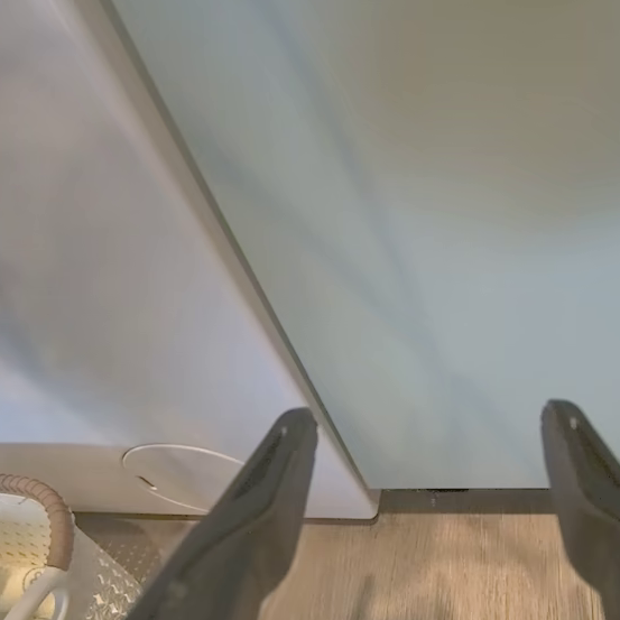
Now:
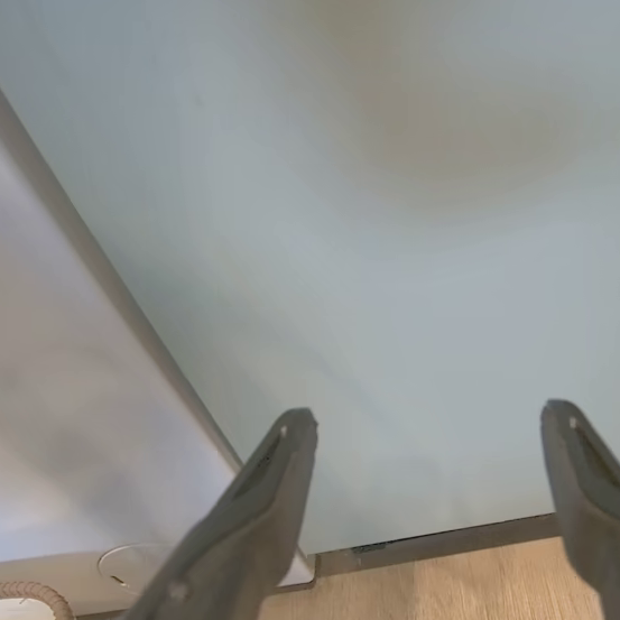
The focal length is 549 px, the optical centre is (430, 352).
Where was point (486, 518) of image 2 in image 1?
hidden
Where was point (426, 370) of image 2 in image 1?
[599, 242]
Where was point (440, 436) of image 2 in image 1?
[587, 359]
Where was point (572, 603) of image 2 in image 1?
out of view
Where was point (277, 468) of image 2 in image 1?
on the gripper
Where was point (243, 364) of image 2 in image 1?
[294, 196]
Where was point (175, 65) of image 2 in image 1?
out of view
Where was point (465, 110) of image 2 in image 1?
out of view
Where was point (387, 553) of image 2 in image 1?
[467, 497]
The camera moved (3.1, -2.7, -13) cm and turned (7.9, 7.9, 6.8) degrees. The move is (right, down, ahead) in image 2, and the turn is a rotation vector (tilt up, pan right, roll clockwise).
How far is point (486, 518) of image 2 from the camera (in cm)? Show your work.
In image 1: hidden, so can't triangulate
Estimated depth: about 45.7 cm
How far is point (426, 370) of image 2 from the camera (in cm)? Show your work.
In image 1: (599, 242)
Lens distortion: small
With the camera's turn undone = (599, 242) rotated by (-7.9, -7.9, -6.8) degrees = (508, 307)
Disparity in x = 508 - 426 = 82 px
Pixels from centre = 508 - 430 = 78 px
Depth = (focal length * move right - pixels from centre * move ahead) / disparity = (549 * 3.1 - 78 * (-13)) / 82 = (1701.9 - (-1014)) / 82 = 2715.9 / 82 = 33.1 cm
